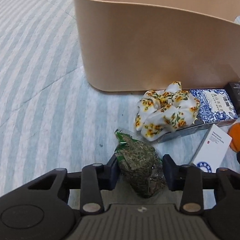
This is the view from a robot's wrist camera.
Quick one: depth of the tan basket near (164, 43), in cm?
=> 12.9
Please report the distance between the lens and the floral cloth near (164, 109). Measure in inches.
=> 5.2
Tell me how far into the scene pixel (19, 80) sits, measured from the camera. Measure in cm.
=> 19.4
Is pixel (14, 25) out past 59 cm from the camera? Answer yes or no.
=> No.
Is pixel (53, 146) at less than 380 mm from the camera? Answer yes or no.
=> Yes.
